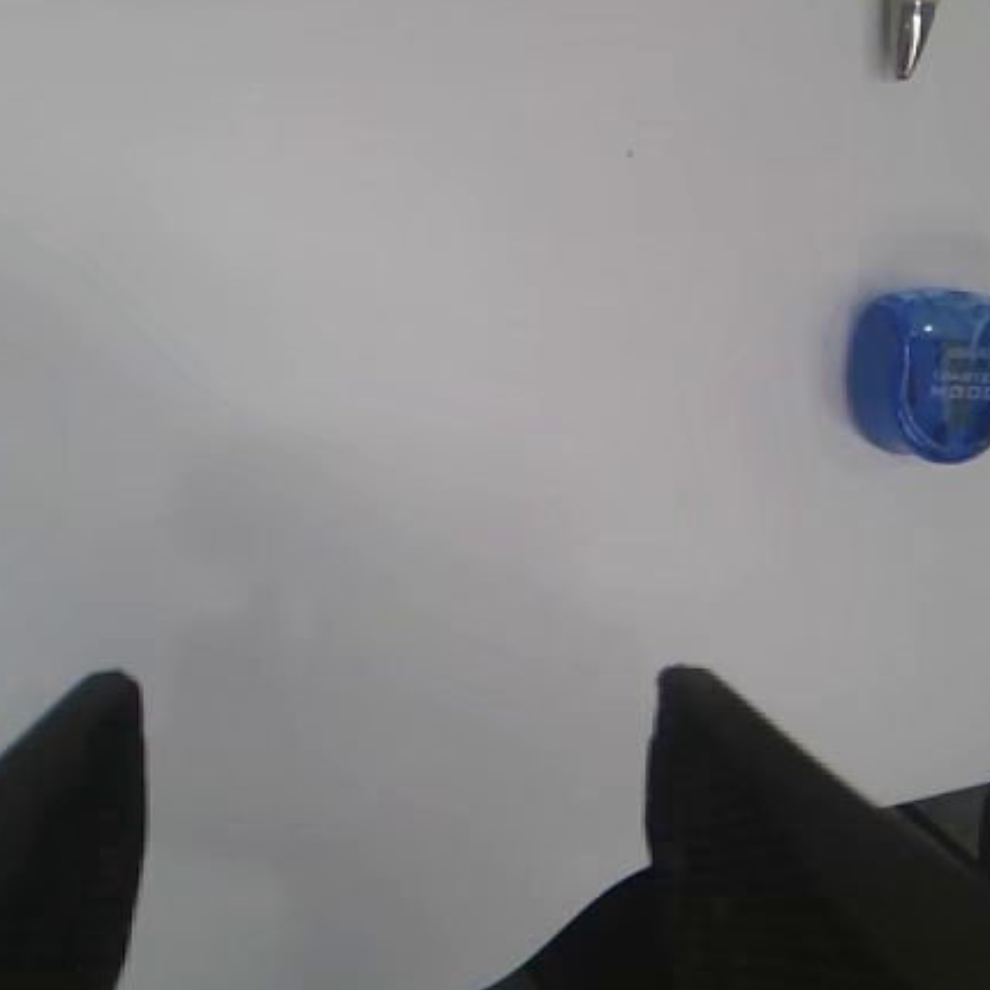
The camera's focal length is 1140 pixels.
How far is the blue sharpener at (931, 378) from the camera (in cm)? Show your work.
True size: about 4.0 cm
Edges: (917, 457), (949, 287)
Size in the image = sqrt((949 - 917)^2 + (457 - 287)^2) = 173 px
Distance = focal length * true size / size in the image = 1140 * 4.0 / 173 = 26.4 cm
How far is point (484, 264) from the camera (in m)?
0.253
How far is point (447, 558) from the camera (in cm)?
26.3
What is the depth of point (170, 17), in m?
0.230
